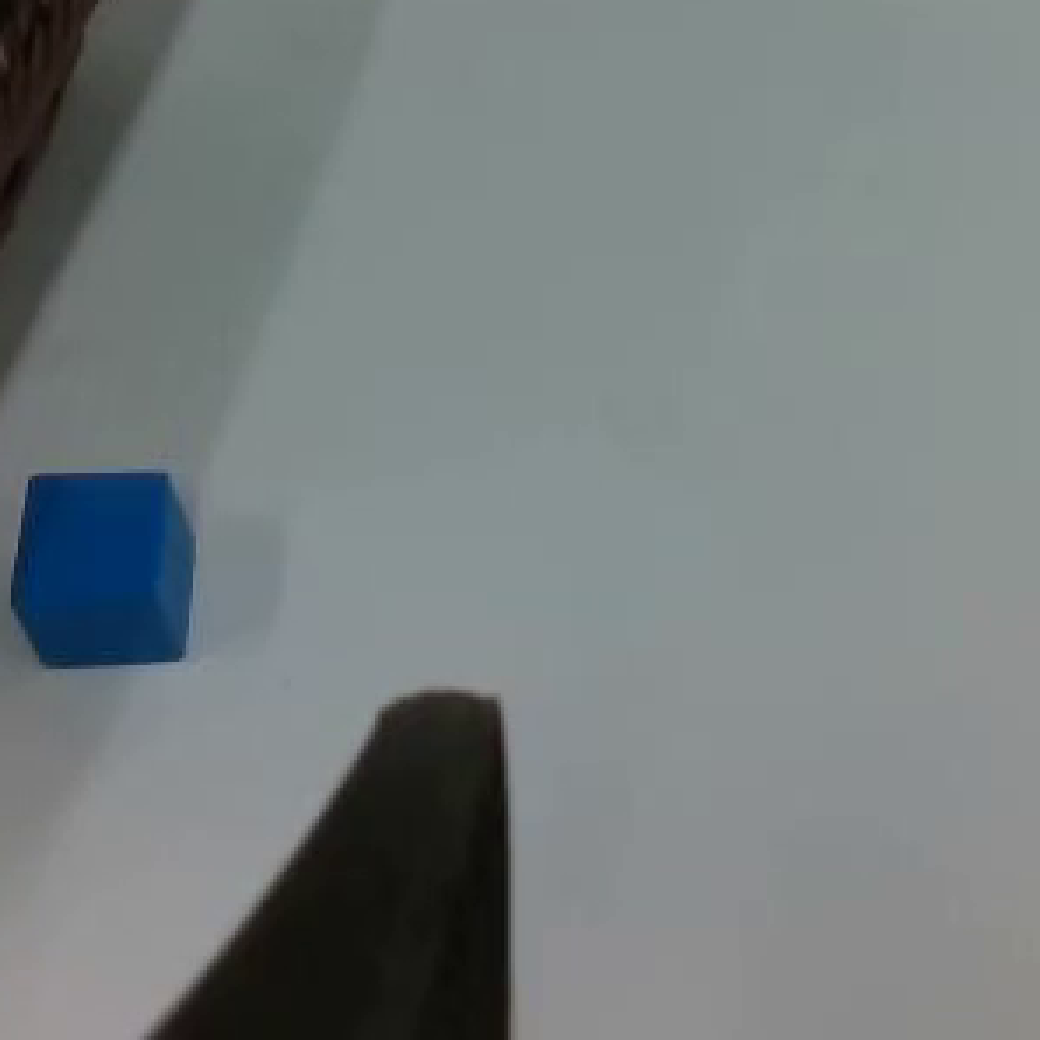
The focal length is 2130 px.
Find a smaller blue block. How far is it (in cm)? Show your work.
Pixel: (99, 565)
Endpoints: (103, 474), (103, 667)
Span in pixels = 667 − 474 = 193 px
Actual span ≈ 4.1 cm
Depth = focal length × actual span ÷ span in pixels = 2130 × 4.1 ÷ 193 = 45.2 cm
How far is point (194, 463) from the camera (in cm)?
48.3
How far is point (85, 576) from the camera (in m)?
0.42
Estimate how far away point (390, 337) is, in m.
0.51
